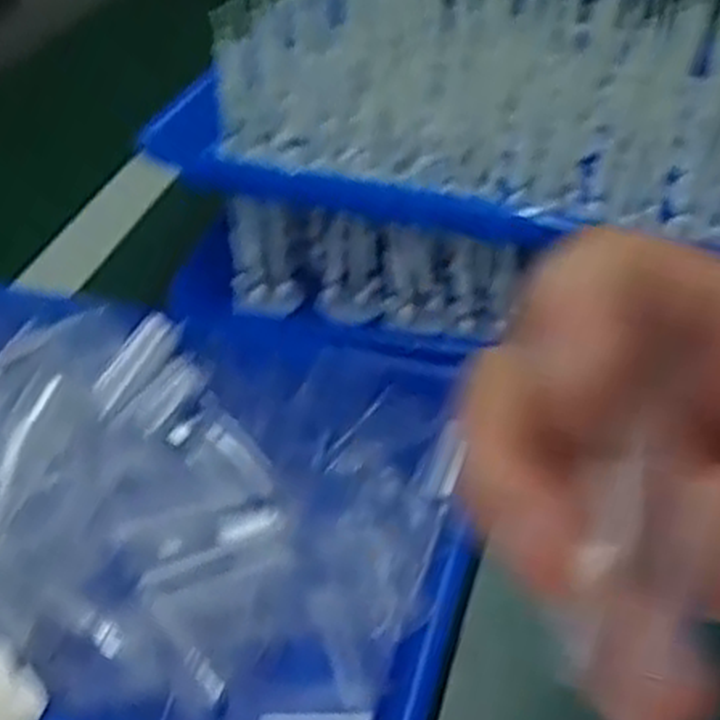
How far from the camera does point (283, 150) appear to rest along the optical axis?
51.8 cm

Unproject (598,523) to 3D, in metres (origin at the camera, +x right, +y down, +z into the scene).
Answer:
(0.036, 0.024, 0.142)

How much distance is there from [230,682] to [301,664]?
2.7 cm

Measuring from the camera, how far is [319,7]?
24.09 inches

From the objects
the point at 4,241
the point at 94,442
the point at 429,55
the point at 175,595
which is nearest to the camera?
the point at 175,595

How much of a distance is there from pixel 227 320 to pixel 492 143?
6.85 inches

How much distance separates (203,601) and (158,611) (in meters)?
0.017

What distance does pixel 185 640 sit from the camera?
0.361 meters

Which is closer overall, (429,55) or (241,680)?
(241,680)

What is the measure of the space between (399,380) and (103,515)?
163 mm

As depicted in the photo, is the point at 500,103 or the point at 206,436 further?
the point at 500,103

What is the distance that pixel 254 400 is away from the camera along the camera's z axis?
18.19 inches

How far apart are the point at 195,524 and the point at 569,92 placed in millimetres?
354

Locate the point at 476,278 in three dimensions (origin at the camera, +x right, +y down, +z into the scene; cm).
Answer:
(6.4, -4.5, 53.6)

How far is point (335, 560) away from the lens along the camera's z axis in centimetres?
37.9

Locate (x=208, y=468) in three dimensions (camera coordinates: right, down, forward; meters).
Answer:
(-0.065, 0.047, 0.418)

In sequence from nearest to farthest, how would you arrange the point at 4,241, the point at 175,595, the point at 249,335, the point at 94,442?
the point at 175,595
the point at 94,442
the point at 249,335
the point at 4,241

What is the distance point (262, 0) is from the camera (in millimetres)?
554

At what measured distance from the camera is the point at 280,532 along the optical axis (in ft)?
1.222

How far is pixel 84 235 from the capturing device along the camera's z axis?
58.7 cm

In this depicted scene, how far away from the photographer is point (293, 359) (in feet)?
1.629

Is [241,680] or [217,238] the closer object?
[241,680]

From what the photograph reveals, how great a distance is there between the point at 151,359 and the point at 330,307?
0.409 ft
